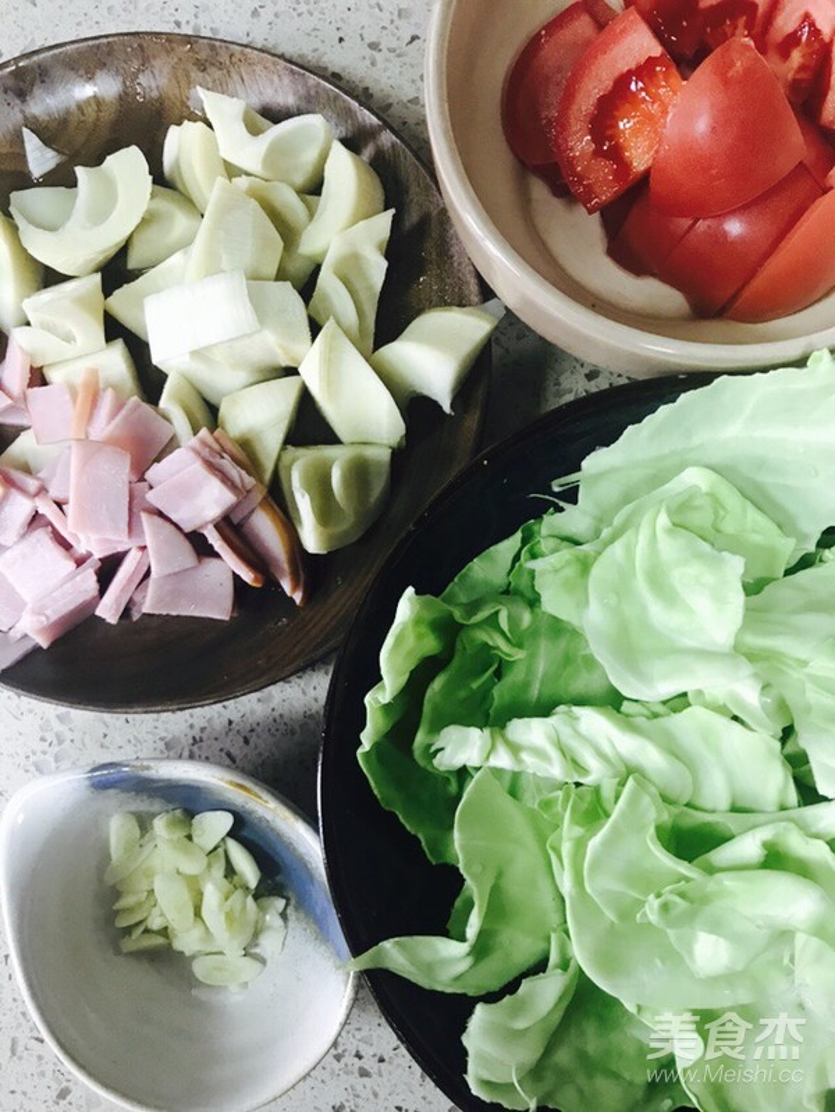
What gripper opening do I need for the red tomato piece near x=614, y=110? Round it.
3 centimetres
Determine the distance from the diced ham near x=277, y=547 to the sliced bamboo shoot near x=354, y=280.
[A] 14 centimetres
[B] 4 centimetres
[C] 3 centimetres
[D] 8 centimetres
[D] 8 centimetres
For my lab report, what is the width of the sliced bamboo shoot near x=354, y=280? Round it.
2 centimetres
Depth estimate for the ham slice near x=99, y=490, please.
[A] 15 centimetres
[B] 44 centimetres
[C] 26 centimetres
[B] 44 centimetres
Which object is physically larger, the red tomato piece near x=614, y=110 or the ham slice near x=99, y=490?
[A] the red tomato piece
[B] the ham slice
[A] the red tomato piece
